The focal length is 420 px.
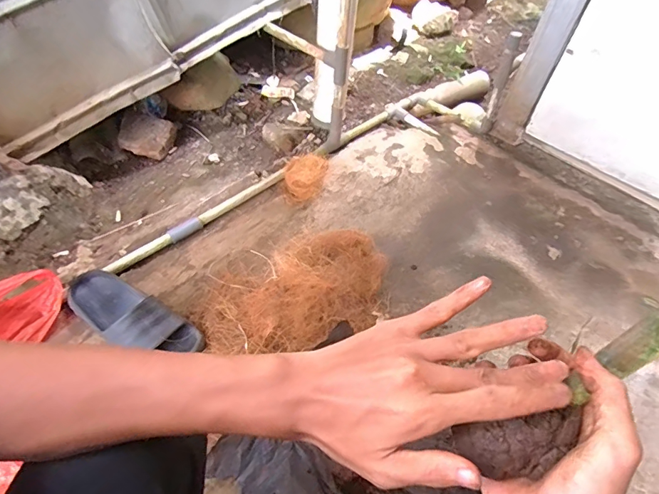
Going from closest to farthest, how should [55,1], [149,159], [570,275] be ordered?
[55,1], [570,275], [149,159]

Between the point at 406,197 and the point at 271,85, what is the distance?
58.0 centimetres

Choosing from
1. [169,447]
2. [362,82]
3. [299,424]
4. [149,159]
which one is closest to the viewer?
[299,424]

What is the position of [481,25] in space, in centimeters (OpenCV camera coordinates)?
(63.8, -92.5, 175.0)

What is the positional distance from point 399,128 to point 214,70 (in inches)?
20.90

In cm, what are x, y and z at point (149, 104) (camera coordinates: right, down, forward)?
(-45.6, -36.1, 105.8)

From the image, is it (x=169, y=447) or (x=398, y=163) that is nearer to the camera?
(x=169, y=447)

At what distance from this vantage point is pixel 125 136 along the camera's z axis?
1.072 metres

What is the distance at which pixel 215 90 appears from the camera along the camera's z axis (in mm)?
1136

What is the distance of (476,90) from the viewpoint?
1.458 m

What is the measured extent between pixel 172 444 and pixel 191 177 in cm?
75.3

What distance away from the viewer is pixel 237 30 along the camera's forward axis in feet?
3.413

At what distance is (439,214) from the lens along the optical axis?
0.997 metres

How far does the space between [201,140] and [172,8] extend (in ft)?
1.031

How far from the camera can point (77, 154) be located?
100.8 cm

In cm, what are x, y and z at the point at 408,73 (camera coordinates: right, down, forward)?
(27.0, -59.1, 142.5)

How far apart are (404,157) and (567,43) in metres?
0.438

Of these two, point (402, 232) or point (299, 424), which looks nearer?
point (299, 424)

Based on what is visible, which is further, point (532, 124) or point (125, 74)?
point (532, 124)

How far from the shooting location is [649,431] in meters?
0.688

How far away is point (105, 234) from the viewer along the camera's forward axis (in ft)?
2.963

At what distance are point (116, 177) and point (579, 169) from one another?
1185 mm

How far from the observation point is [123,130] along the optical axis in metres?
1.072
